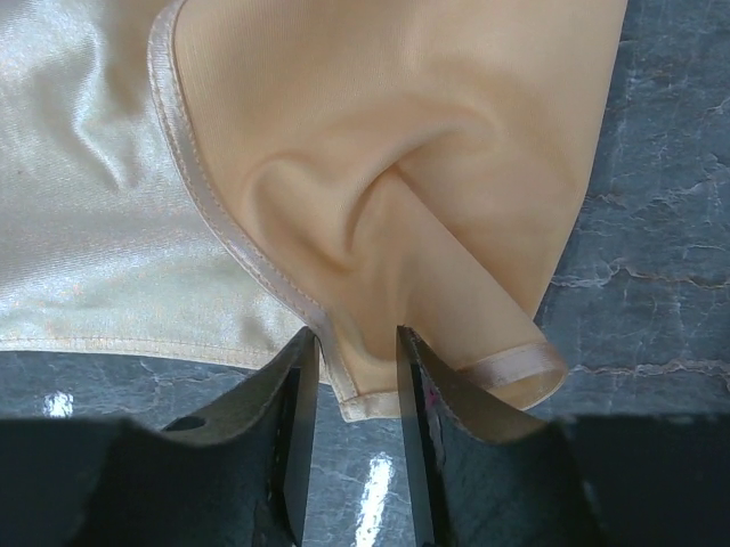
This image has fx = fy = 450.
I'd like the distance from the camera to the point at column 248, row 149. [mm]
148 mm

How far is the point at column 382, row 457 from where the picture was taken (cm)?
19 cm

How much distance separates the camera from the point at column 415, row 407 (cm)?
10 cm

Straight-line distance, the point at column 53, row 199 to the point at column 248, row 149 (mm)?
79 mm

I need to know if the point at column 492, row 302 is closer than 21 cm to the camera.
yes

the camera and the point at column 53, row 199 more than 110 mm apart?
yes

